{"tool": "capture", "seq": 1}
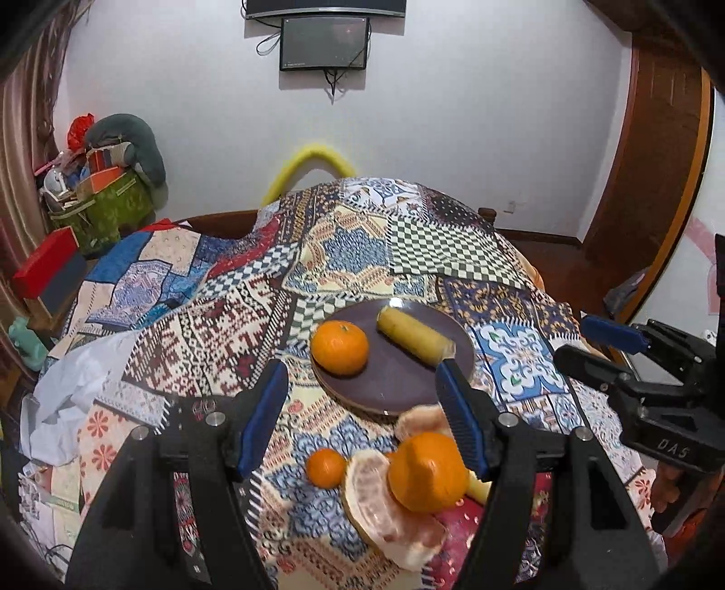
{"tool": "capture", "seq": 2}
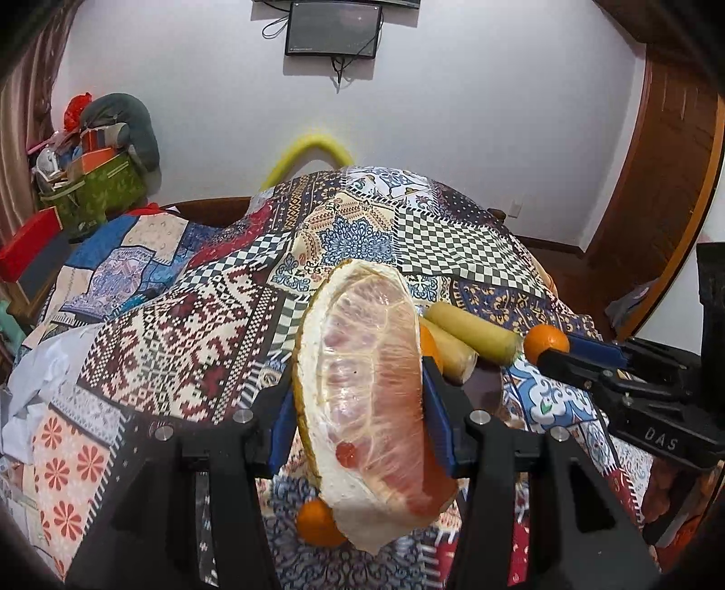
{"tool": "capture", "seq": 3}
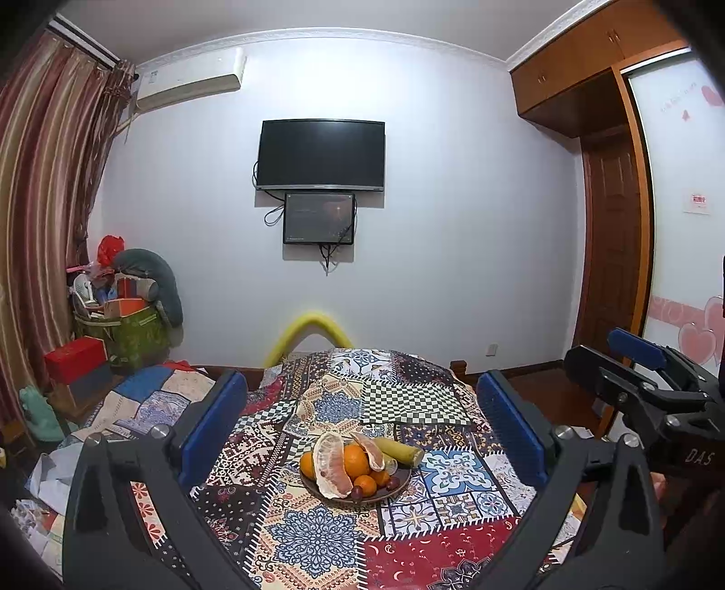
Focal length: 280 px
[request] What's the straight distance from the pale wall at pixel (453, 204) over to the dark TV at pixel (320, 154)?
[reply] Looks like 86.8 cm.
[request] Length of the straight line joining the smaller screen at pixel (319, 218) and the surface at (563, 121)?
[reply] They're about 199.2 cm apart.
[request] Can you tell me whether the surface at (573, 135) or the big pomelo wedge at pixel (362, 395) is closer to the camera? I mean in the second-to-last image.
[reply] It's the big pomelo wedge at pixel (362, 395).
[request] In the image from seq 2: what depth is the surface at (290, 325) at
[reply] It's 29.8 cm away.
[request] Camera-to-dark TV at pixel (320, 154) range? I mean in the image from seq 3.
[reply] The depth is 143.2 cm.
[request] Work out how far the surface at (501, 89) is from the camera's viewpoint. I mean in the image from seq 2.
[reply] 103.6 cm or so.
